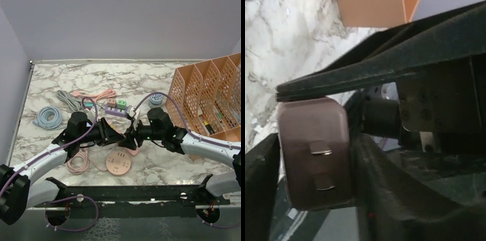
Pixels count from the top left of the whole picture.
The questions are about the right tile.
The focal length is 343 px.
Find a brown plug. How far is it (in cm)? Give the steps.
Location: (314, 168)
Opposite edges: (309, 100), (323, 208)
Apparent size = √((323 - 309)² + (208 - 100)²) = 109 px
Physical size ≈ 4.3 cm
Distance from the camera = focal length × physical size / apparent size = 343 × 4.3 / 109 = 13.5 cm
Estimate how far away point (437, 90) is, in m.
0.177
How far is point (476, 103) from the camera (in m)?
0.160
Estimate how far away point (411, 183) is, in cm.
9.1
